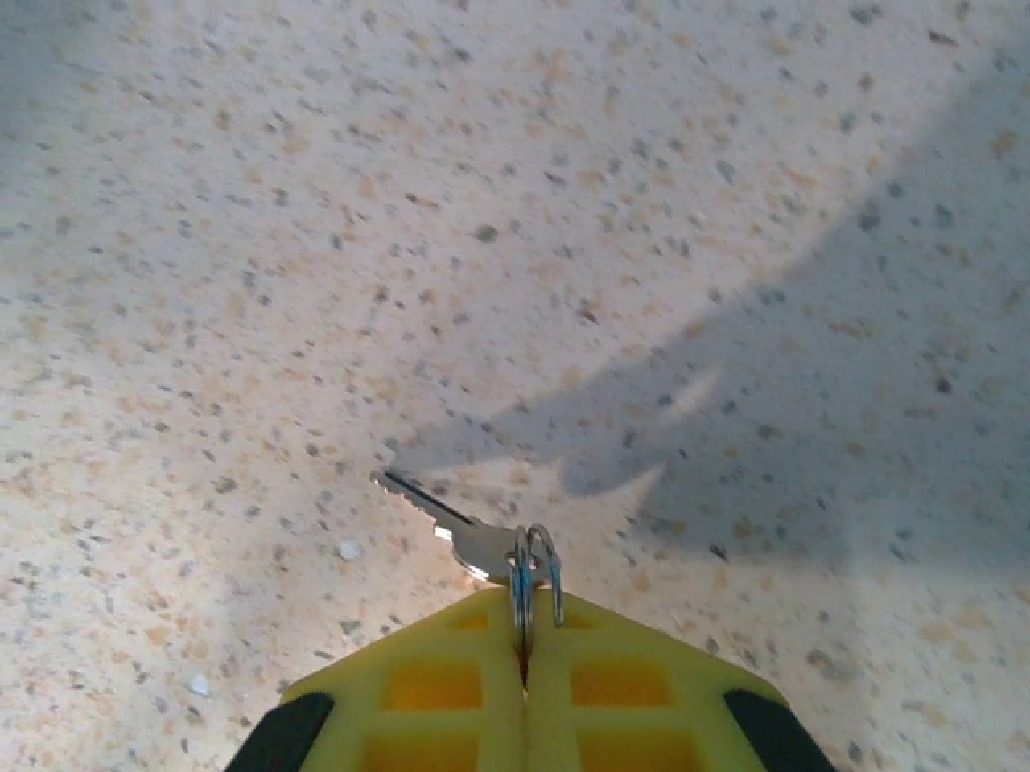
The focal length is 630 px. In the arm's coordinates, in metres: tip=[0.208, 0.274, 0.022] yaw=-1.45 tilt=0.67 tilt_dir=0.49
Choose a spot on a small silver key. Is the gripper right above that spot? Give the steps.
Small silver key: at (438, 518)
Where the gripper would land: (544, 613)
Error right in the image: about -0.019 m
Error up in the image: about 0.015 m
Image right, in the arm's axes = (cos(yaw), sin(yaw)) = (cos(-1.45), sin(-1.45)) = (0.121, -0.993)
Image up, in the arm's axes = (-sin(yaw), cos(yaw)) = (0.993, 0.121)
Move = error right * image right + error up * image up = -0.019 * (0.121, -0.993) + 0.015 * (0.993, 0.121) = (0.013, 0.021) m
Target = tip + move = (0.208, 0.274) + (0.013, 0.021) = (0.221, 0.295) m
Distance to move = sqrt(0.013^2 + 0.021^2) = 0.025 m
Lined up (within 0.02 m)? 0.025 >= 0.02, so no
